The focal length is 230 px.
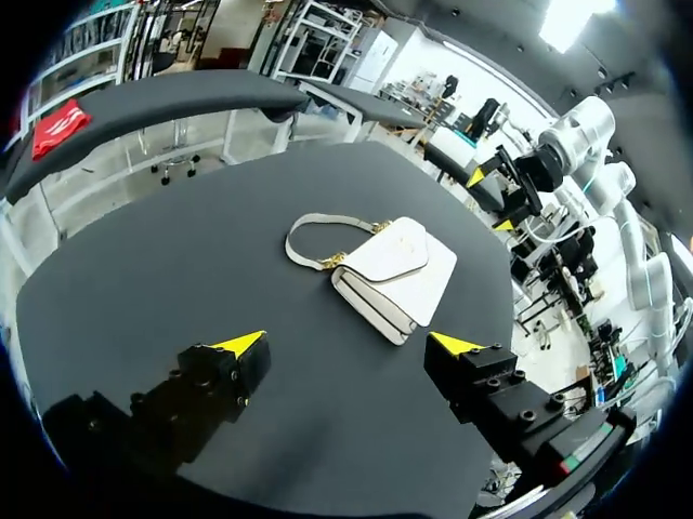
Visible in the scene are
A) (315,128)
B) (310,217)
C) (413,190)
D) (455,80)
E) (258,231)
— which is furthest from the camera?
(455,80)

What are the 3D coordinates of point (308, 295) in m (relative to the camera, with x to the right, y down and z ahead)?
(-0.049, 0.050, 0.290)

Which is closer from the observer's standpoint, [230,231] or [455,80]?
[230,231]

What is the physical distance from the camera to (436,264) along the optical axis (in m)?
0.348

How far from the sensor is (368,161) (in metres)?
0.657

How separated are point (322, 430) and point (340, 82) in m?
4.838

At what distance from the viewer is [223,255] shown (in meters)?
0.271

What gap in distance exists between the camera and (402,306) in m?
0.260

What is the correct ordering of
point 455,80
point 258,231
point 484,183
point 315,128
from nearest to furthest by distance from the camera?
point 258,231
point 484,183
point 315,128
point 455,80

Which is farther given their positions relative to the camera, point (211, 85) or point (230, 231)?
point (211, 85)

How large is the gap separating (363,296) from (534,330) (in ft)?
9.671

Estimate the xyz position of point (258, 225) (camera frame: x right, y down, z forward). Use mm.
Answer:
(-133, -48, 327)

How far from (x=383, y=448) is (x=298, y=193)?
42.8cm

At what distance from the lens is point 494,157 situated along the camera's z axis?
0.311 meters

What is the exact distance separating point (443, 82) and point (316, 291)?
5.699 m

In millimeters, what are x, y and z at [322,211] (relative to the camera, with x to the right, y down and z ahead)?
(-43, -83, 408)

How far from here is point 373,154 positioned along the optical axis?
0.724 meters

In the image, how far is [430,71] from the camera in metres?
3.720

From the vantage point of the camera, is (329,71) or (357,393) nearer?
(357,393)

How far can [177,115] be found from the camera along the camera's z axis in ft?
1.721

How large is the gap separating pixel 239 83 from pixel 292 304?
3.865 ft

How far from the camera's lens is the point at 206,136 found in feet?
5.362

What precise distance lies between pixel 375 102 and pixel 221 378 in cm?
232.3
